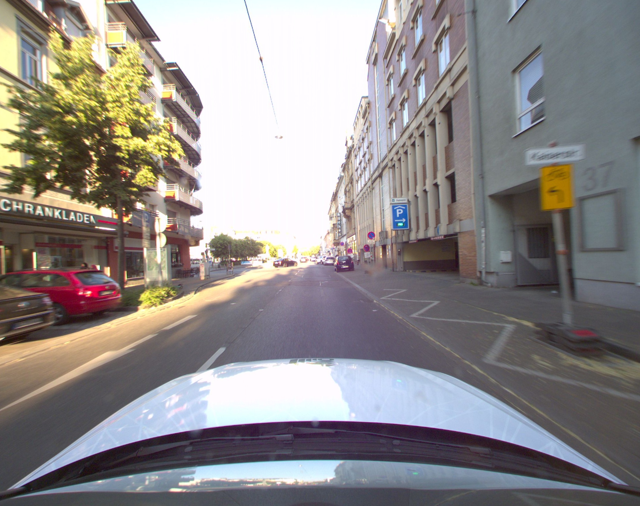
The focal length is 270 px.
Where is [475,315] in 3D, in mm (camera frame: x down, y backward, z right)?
(1415, -6452, 3543)

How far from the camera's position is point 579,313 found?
226 inches

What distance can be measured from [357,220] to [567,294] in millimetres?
31430

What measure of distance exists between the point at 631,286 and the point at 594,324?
1.71 meters

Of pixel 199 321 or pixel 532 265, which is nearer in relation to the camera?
pixel 199 321

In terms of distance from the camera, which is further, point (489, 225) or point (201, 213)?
point (201, 213)

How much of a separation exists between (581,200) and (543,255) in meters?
3.97

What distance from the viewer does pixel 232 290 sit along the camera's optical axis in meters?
13.7

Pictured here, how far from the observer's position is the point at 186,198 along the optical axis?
2404 cm

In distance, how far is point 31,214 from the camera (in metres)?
10.5

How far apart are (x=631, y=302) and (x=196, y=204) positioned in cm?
2779

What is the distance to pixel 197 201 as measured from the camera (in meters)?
26.2

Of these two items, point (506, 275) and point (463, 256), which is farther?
point (463, 256)

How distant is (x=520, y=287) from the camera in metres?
9.63

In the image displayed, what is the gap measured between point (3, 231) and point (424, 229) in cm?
1934

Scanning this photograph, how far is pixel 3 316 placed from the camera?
473cm

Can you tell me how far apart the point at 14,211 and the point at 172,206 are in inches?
570

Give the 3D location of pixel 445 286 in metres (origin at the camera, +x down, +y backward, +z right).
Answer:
(1.33, -11.35, 5.02)

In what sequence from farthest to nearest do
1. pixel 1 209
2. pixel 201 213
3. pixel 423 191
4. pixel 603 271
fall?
pixel 201 213 > pixel 423 191 > pixel 1 209 > pixel 603 271

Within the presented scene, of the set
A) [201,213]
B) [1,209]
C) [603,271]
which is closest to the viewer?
[603,271]

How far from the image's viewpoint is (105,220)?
14.5 m

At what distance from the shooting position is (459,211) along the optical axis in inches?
475

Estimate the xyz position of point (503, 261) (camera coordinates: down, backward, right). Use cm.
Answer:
(31, -980, 631)
